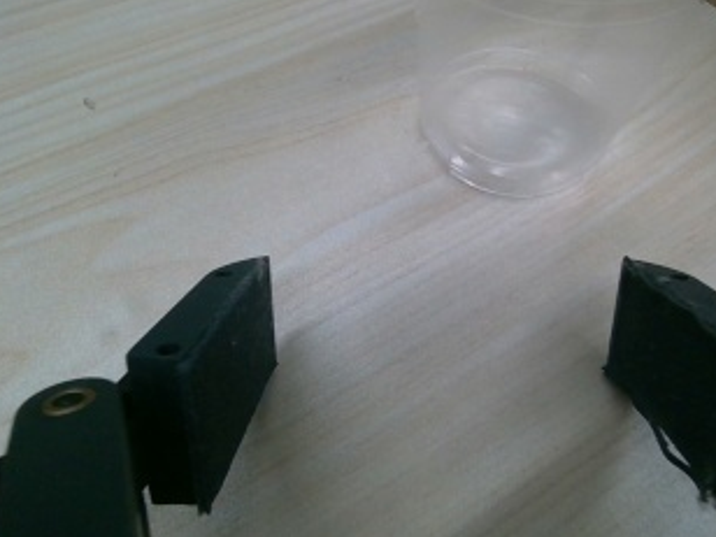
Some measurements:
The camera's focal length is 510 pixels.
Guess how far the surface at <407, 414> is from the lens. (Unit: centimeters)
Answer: 10.0 centimeters
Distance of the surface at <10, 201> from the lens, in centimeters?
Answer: 13.5 centimeters
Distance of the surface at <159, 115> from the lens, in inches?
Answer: 5.7 inches
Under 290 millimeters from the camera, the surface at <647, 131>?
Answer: yes
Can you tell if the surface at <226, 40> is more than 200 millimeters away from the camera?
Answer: no
